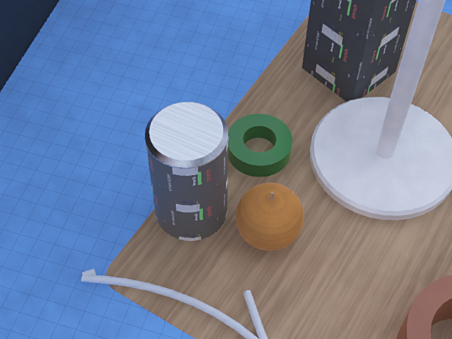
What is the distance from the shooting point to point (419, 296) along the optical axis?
0.57 meters

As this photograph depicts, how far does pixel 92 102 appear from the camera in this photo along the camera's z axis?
2.433 ft

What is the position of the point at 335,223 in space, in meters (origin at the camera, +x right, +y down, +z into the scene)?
(0.100, 0.049, 0.659)

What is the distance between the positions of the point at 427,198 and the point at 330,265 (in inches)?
4.39

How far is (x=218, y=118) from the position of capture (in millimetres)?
573

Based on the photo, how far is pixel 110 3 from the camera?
0.83 metres

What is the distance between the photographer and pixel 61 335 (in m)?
0.60

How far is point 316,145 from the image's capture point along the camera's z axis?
693 millimetres

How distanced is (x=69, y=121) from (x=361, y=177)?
0.29 meters

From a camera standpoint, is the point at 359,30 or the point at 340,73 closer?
the point at 359,30

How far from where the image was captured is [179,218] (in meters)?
0.61

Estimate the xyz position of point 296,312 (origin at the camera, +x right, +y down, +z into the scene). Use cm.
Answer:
(5.9, 12.1, 60.9)

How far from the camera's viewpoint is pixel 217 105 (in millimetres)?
740

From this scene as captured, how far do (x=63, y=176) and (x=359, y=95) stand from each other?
0.31m

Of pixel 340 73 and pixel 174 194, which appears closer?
pixel 174 194

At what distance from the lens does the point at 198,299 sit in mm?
616

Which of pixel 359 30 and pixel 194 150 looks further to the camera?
pixel 359 30

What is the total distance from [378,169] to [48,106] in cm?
33.7

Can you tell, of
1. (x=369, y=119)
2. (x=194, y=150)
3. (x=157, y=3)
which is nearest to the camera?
(x=194, y=150)

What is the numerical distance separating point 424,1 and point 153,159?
23.5 centimetres

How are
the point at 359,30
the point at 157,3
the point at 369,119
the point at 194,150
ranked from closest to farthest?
the point at 194,150 < the point at 359,30 < the point at 369,119 < the point at 157,3

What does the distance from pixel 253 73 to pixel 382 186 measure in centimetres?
19.3

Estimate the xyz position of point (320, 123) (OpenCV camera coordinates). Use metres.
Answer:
(0.093, -0.045, 0.708)
